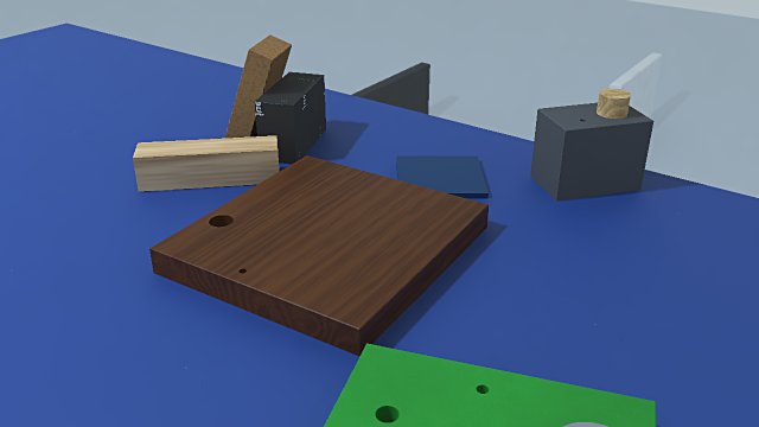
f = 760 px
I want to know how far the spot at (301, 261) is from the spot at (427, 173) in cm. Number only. 17
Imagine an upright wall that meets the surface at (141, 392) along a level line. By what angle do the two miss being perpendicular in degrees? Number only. 0
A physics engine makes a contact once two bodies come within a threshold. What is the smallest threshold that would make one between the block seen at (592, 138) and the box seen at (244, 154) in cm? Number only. 19
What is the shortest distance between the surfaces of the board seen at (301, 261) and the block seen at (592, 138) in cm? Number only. 7
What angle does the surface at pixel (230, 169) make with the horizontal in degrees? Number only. 90
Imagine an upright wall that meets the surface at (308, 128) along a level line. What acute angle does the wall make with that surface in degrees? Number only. 0
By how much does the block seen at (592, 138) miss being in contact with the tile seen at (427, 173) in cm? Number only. 4
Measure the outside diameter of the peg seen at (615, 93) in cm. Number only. 2
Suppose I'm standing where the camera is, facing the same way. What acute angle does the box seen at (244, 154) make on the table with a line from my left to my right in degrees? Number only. 8
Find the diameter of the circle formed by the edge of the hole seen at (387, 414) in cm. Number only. 1
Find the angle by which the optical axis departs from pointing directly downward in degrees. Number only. 61
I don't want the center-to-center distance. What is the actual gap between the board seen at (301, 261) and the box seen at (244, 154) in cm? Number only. 1
